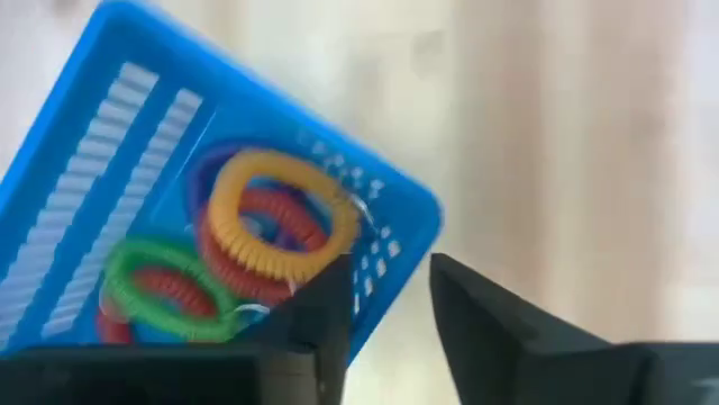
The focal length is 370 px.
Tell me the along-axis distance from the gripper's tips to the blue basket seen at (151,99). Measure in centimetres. Approximately 3.0 cm.
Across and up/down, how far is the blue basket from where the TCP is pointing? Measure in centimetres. Move the gripper 8.1 cm left and 4.7 cm up.
